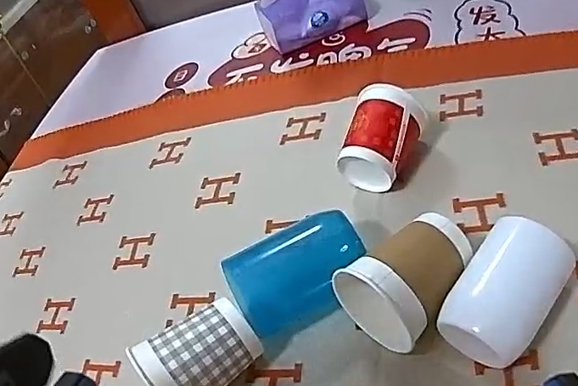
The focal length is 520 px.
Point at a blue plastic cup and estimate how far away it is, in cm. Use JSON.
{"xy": [277, 278], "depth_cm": 37.1}
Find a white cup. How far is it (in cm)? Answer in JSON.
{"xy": [518, 275], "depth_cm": 31.2}
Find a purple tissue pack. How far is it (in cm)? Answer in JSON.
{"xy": [315, 9], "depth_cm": 64.9}
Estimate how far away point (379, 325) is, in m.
0.36
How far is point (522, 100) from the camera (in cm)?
48.8
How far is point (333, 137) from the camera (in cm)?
53.4
